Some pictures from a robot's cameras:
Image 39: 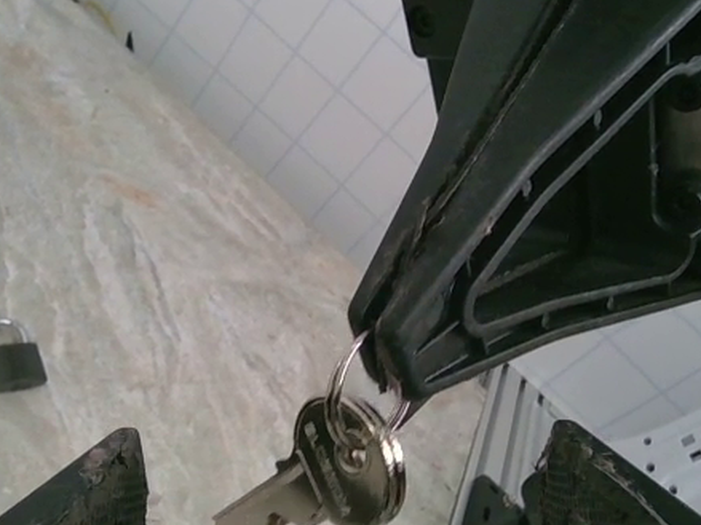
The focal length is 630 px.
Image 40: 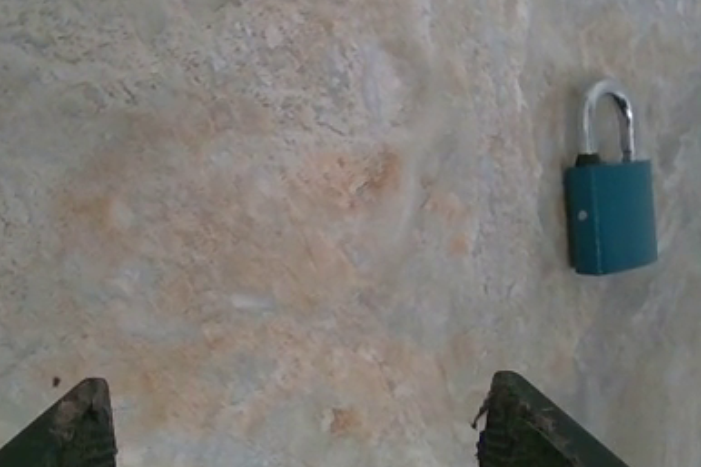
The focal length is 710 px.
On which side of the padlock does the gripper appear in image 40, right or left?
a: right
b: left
b: left

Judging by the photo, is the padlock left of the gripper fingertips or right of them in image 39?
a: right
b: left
b: left

